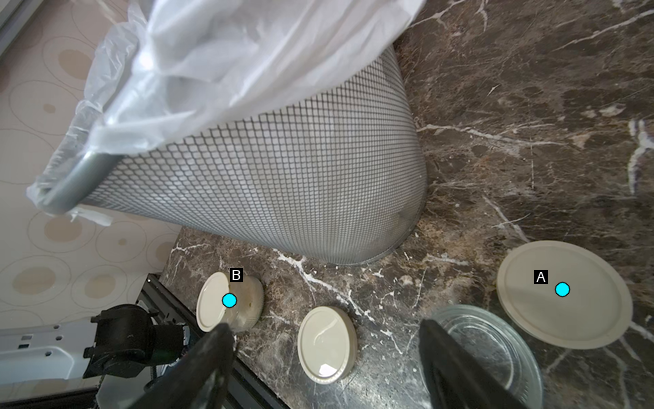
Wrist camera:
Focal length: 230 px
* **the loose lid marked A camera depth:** 18.9 cm.
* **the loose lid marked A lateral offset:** Right: 19.4 cm.
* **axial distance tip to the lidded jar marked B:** 17.2 cm.
